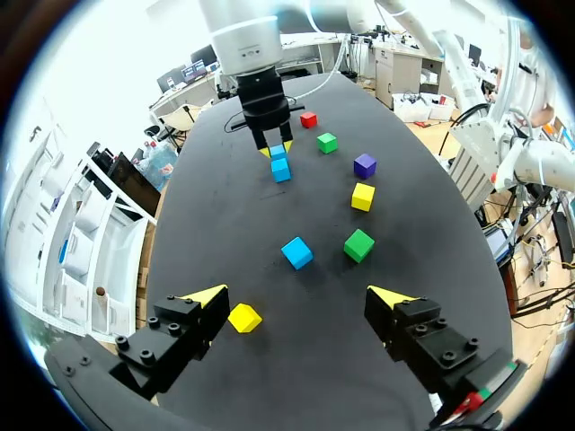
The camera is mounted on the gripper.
Width across the blue cube near (298, 253), please. Report lengths in inches. No need to be exact. Answer in a sentence.
The physical width of the blue cube near (298, 253) comes out to 1 inch.
The purple cube near (364, 165) vs the blue cube near (298, 253), which is nearer the lens? Answer in a sentence.
Comparing how far the purple cube near (364, 165) and the blue cube near (298, 253) are from the camera, the nearer is the blue cube.
